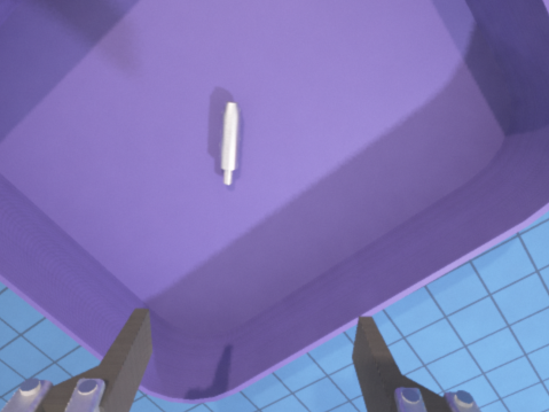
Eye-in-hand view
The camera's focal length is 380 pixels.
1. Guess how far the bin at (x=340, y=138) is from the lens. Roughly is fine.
23 centimetres
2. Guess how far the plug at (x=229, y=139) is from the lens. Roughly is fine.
22 centimetres
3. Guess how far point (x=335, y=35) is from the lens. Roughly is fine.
21 centimetres
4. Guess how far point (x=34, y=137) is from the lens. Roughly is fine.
23 centimetres
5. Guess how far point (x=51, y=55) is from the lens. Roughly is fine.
21 centimetres
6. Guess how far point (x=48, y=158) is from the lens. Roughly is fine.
23 centimetres
